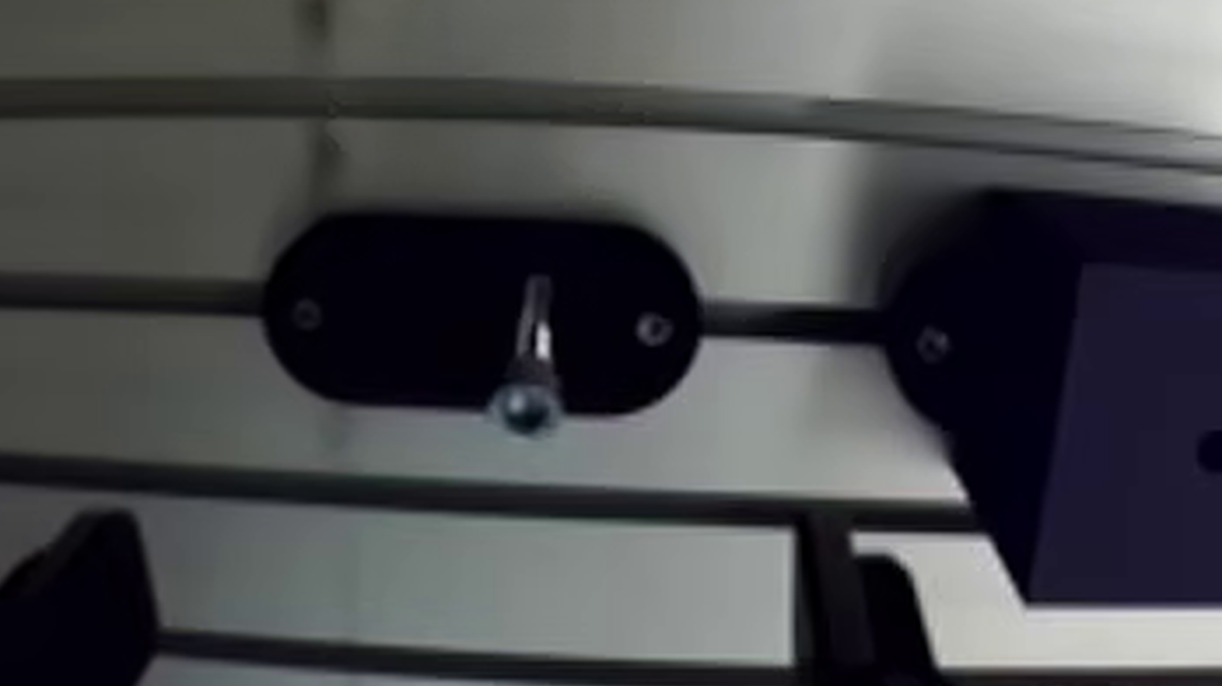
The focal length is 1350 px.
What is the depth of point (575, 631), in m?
0.35
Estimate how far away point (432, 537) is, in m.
0.34
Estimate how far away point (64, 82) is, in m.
0.30
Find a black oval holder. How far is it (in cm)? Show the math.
Location: (393, 288)
Edge pixels: (263, 303), (700, 324)
Size in the image = √((700 − 263)² + (324 − 303)²) = 438 px
Real size ≈ 10.4 cm
Depth = focal length × real size ÷ size in the image = 1350 × 10.4 ÷ 438 = 32.1 cm
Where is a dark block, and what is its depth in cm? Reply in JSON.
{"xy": [1146, 372], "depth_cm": 25.6}
